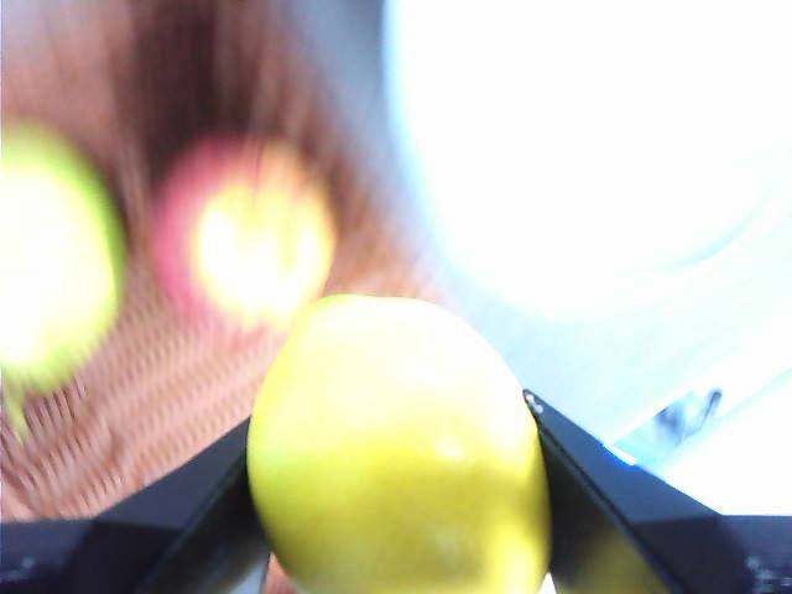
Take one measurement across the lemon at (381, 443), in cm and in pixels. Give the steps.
True size ≈ 5.2 cm
Edges: (248, 443), (540, 443)
Apparent size = 540 - 248 = 292 px
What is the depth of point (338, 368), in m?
0.10
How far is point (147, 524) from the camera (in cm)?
7.7
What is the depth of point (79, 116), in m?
0.24
